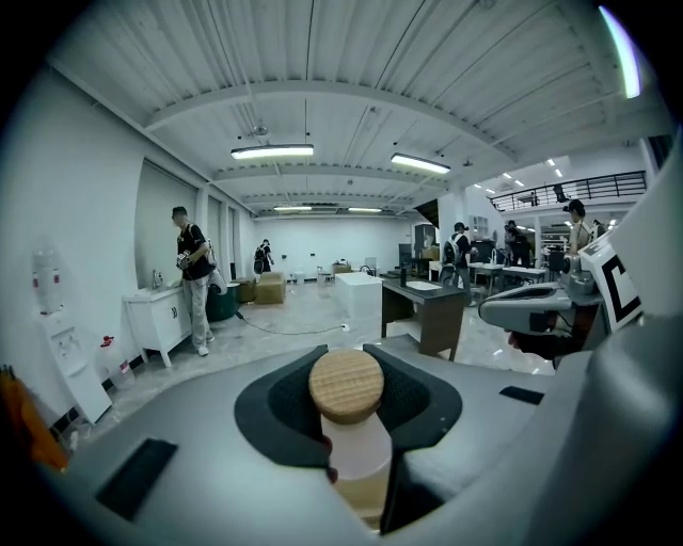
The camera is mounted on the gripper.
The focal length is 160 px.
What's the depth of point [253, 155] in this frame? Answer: Approx. 186 cm
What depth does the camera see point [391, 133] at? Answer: Approx. 202 cm
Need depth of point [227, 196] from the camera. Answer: Approx. 359 cm
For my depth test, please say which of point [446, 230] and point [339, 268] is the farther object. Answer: Point [339, 268]
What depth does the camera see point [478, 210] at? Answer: Approx. 436 cm
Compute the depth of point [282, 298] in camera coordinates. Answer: Approx. 370 cm
